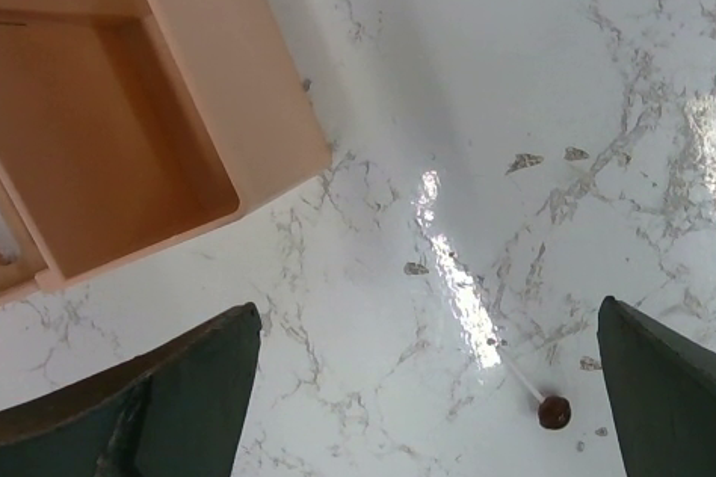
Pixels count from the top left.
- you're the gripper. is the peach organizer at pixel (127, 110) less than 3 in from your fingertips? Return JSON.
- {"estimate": false}
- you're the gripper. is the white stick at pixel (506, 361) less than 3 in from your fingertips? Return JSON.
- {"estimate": false}
